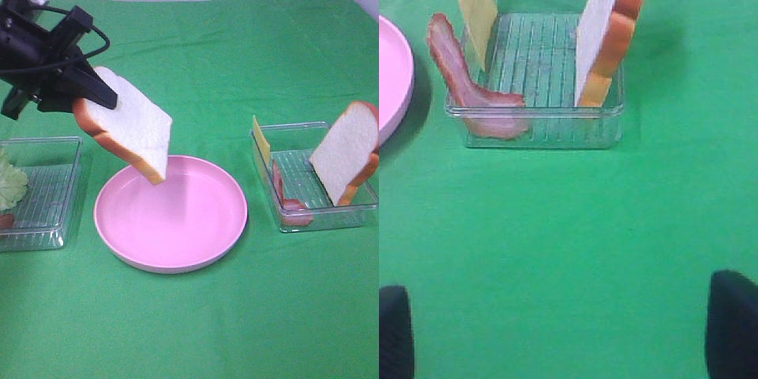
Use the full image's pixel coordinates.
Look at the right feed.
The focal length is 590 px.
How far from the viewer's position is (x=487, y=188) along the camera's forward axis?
1.434 feet

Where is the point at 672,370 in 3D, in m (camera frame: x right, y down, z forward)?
(0.061, 0.105, 0.352)

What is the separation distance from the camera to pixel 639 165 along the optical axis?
0.446 m

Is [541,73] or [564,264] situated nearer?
[564,264]

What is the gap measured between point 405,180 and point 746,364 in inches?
14.87

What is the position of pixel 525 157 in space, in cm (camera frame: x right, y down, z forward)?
(-3.3, -2.5, 45.5)

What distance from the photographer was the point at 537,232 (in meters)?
0.413

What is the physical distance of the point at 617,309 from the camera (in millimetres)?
376

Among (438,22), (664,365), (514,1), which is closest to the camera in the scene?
(664,365)

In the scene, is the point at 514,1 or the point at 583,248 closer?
the point at 583,248

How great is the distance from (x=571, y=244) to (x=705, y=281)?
0.299ft

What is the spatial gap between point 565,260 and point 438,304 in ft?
0.288

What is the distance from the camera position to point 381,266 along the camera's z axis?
40.0cm

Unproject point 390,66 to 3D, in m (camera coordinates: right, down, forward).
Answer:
(-0.154, -0.107, 0.502)

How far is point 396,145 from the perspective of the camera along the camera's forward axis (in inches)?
18.36

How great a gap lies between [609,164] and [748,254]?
11.9 cm

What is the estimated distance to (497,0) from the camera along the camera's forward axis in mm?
579

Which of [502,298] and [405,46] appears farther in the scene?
[405,46]

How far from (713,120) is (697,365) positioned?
20.2 cm

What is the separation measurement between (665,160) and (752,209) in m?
0.072

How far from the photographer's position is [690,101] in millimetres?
485

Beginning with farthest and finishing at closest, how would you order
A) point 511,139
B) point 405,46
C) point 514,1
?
point 514,1 → point 405,46 → point 511,139

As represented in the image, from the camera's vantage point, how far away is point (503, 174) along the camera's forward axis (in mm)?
445
